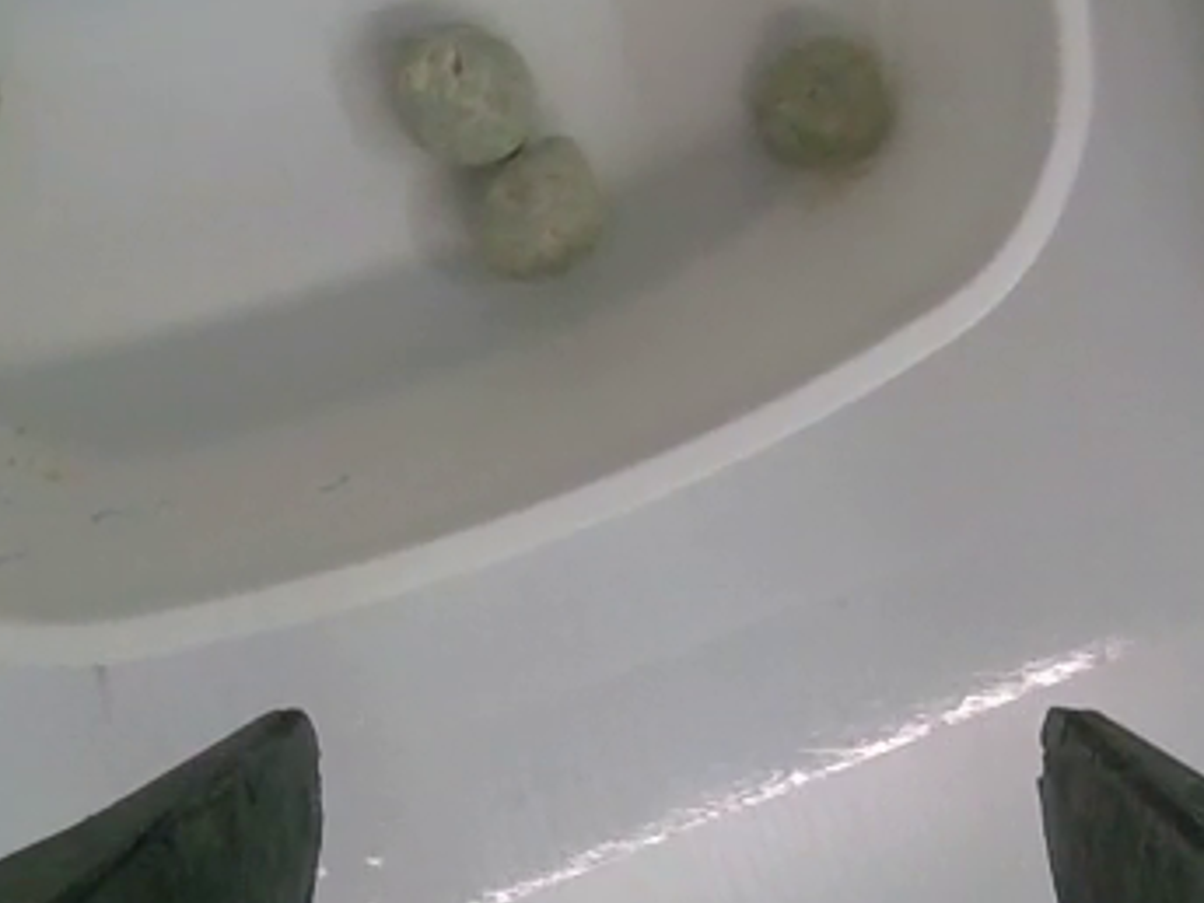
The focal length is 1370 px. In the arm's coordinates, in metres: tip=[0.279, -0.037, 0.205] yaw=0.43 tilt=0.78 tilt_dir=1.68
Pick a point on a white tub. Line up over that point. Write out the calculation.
White tub: at (145, 369)
Going straight down, the gripper lands at: (449, 537)
Error right in the image ≈ -0.067 m
Error up in the image ≈ 0.041 m
Image right, in the arm's axes = (cos(yaw), sin(yaw)) = (cos(0.43), sin(0.43)) = (0.909, 0.417)
Image up, in the arm's axes = (-sin(yaw), cos(yaw)) = (-0.417, 0.909)
Move = error right × image right + error up × image up = -0.067 × (0.909, 0.417) + 0.041 × (-0.417, 0.909) = (-0.078, 0.009) m
Target = tip + move = (0.279, -0.037) + (-0.078, 0.009) = (0.201, -0.028) m
Length of the move = √((-0.078)² + 0.009²) = 0.079 m
Lined up already (within 0.02 m)? 0.079 ≥ 0.02, so no
